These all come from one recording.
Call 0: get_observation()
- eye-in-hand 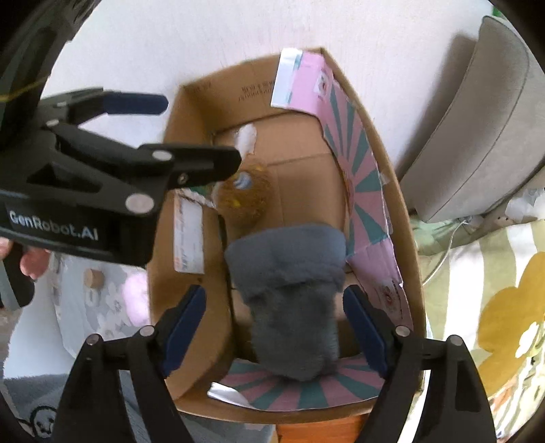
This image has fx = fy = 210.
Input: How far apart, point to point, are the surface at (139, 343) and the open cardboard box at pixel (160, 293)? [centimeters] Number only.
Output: 6
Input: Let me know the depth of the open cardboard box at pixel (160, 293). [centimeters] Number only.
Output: 12
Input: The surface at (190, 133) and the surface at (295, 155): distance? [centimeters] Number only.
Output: 12
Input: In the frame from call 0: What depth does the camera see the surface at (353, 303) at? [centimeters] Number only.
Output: 10
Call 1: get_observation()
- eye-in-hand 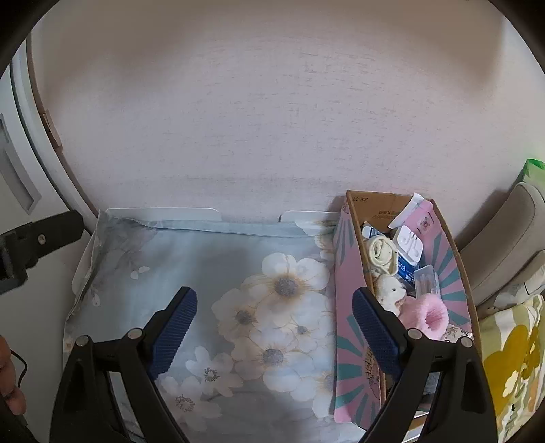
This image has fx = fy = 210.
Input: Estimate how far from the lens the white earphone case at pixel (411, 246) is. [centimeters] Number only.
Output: 26
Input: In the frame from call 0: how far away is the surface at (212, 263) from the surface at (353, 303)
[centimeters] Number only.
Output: 13
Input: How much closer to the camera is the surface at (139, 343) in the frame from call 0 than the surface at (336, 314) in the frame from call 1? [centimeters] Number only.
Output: 20
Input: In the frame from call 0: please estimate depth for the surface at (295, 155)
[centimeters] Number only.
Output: 23
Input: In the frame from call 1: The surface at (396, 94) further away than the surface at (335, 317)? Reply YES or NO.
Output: NO
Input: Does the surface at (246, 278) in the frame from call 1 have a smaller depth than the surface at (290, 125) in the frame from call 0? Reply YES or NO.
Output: NO
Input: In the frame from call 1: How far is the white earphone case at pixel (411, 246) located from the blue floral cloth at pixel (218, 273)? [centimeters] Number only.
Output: 29
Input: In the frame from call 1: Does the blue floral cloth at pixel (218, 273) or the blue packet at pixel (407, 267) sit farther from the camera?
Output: blue floral cloth
